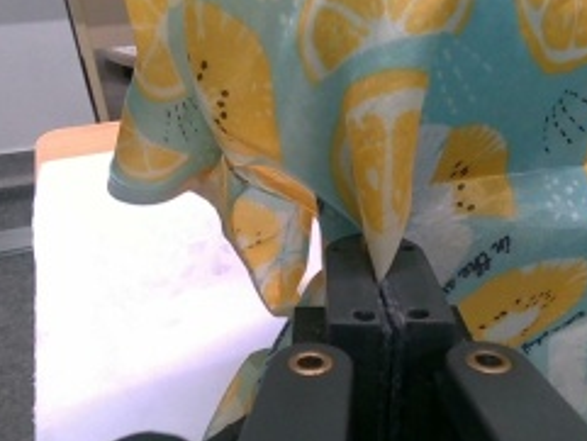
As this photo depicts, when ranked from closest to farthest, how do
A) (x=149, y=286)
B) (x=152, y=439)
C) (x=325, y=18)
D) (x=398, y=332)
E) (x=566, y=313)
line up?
(x=152, y=439), (x=398, y=332), (x=325, y=18), (x=566, y=313), (x=149, y=286)

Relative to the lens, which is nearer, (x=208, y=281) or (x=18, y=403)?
(x=208, y=281)

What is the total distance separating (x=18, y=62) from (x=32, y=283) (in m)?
0.56

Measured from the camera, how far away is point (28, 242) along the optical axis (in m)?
1.28

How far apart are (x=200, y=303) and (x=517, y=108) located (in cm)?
25.5

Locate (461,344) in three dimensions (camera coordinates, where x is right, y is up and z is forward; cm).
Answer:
(2.5, -1.8, 7.7)

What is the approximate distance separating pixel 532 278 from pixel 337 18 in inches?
3.78

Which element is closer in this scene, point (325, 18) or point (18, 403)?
point (325, 18)

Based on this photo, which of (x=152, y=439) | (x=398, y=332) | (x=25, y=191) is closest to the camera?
(x=152, y=439)

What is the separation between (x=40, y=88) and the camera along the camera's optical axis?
140.7 centimetres

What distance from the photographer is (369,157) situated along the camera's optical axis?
0.10 meters

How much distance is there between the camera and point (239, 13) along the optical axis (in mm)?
120

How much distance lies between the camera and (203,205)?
1.411 ft

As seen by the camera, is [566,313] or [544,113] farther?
[566,313]

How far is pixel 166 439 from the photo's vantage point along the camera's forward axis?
60 millimetres

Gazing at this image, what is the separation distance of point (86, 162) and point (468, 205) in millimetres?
408

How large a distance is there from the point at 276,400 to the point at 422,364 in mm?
27

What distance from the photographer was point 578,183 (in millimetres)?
149

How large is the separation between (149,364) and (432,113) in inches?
9.47

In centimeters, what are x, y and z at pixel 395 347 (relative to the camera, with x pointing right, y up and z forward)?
(1.6, -2.0, 8.0)

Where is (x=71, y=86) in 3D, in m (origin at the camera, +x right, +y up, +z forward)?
(-0.582, 0.351, 1.431)

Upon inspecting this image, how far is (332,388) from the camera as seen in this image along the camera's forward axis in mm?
65

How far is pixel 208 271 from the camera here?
0.37 meters
